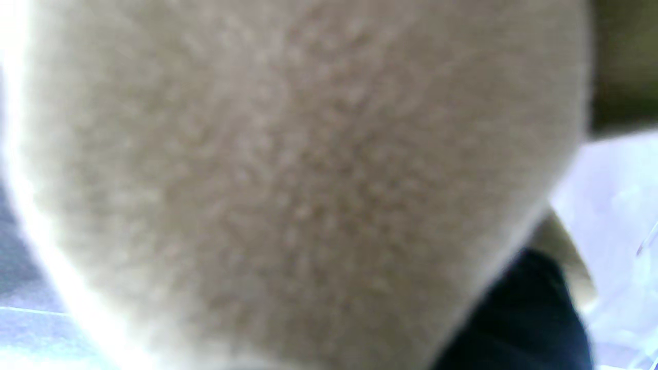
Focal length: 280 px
How much distance lies between the spot at [601, 241] and the spot at [586, 238], point to point? I need it in inches.
1.9 inches
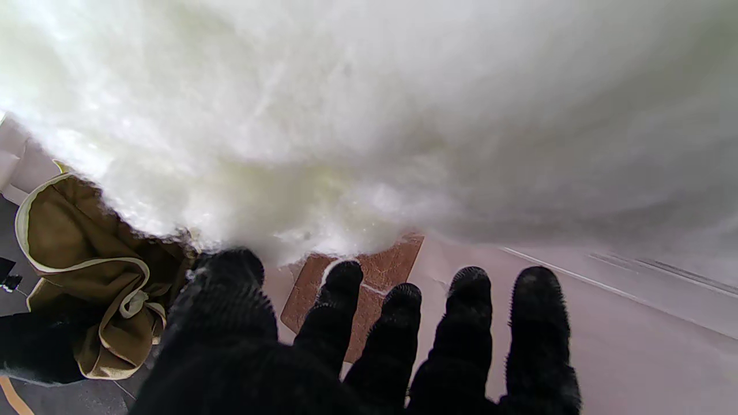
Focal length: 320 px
How much distance lies between the spot at [500, 329] and the spot at [665, 294], point to point? I need it in inches.
7.9 inches
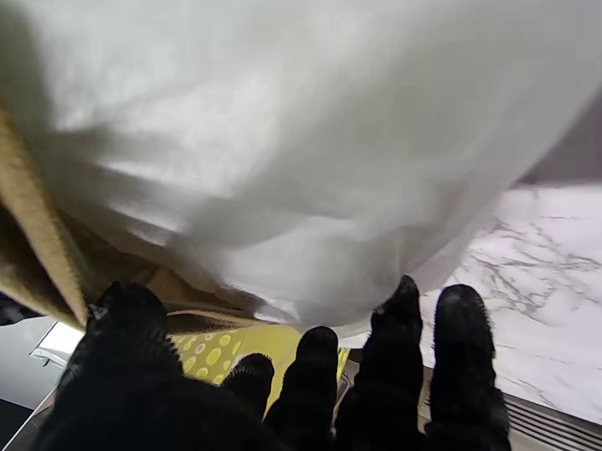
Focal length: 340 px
How much distance lies between the spot at [474, 280] and the spot at [357, 39], point to point? I need it in inches.
8.4 inches
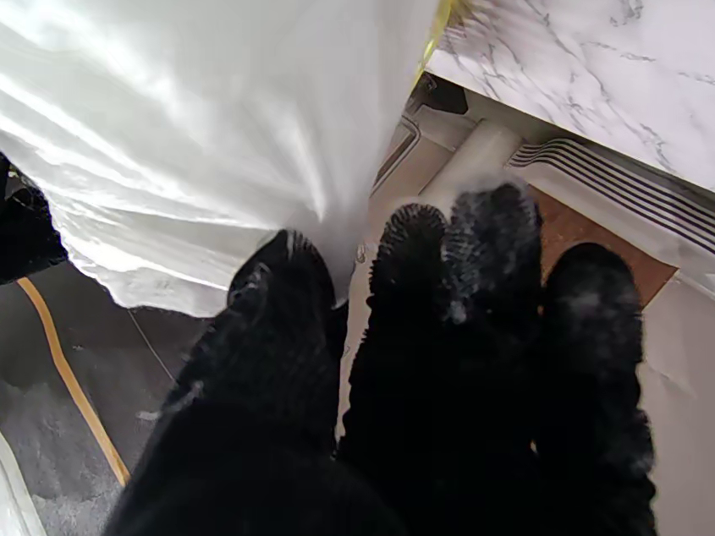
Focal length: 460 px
How much distance lies between the spot at [712, 150] and the spot at [698, 265], point to point? I need it in inches.
4.9 inches
